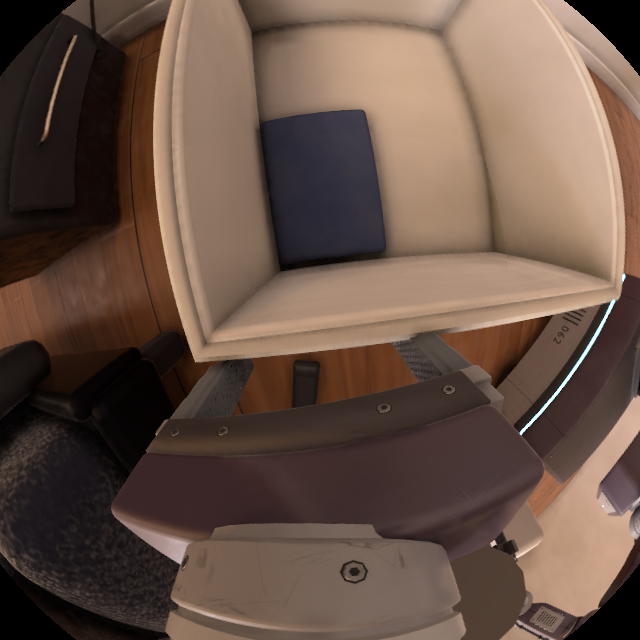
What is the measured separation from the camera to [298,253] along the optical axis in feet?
1.098

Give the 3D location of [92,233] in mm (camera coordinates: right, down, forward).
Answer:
(-470, -179, 320)

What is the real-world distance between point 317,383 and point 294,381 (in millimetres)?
43

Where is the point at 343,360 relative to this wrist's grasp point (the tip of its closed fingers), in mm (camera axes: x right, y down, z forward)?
(45, 58, 255)

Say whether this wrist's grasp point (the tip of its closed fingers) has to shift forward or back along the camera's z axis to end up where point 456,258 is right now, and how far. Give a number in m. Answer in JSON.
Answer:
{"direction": "forward", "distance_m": 0.108}

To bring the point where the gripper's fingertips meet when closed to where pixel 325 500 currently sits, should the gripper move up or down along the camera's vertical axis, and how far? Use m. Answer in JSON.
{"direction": "down", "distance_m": 0.020}

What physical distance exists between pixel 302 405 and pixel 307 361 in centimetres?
9.6

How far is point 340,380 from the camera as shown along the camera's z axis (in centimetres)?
45.5

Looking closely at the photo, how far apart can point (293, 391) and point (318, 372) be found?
0.065m

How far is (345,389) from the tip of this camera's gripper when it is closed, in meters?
0.306

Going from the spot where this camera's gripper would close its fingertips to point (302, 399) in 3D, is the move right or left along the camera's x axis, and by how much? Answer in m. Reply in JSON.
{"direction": "left", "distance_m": 0.031}

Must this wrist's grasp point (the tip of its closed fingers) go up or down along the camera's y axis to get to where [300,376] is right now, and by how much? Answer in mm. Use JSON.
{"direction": "down", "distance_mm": 85}

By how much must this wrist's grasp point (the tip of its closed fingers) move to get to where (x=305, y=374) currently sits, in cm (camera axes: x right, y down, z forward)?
(-2.4, 8.2, 24.5)

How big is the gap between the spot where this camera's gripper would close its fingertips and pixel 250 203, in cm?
16.8

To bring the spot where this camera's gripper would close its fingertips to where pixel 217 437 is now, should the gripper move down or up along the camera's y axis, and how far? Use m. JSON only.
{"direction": "down", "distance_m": 0.020}

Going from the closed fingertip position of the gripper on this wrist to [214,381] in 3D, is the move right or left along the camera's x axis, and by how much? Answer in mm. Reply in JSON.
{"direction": "left", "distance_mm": 58}

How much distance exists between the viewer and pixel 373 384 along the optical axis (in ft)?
1.501

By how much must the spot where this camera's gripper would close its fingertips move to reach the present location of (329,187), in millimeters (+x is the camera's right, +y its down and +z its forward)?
(15, -200, 117)

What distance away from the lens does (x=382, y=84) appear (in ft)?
0.842

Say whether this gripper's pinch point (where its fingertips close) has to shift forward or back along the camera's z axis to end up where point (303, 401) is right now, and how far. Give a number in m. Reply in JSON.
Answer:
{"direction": "forward", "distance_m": 0.263}
